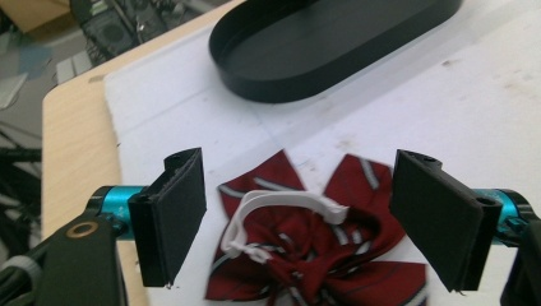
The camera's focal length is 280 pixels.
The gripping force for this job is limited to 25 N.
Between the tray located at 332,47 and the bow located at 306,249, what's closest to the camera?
The bow
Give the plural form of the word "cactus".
The plural of "cactus" is "cacti" or "cactuses".
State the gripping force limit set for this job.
The gripping force is limited to 25 N.
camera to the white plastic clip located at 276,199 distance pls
Roughly 19.7 cm
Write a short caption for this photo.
Gripper poised over a striped bow
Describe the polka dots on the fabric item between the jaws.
The fabric has no polka dots; it is patterned with greyish stripes.
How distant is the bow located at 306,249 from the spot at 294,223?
Roughly 2.1 cm
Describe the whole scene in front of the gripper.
A dark red striped fabric bow with a whitish strap lies on a white surface between two black gripper jaws. Behind it is a black tray with rounded ends, and a wood-toned table edge and dim background clutter show at the left.
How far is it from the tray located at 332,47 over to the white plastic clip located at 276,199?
Roughly 18.6 cm
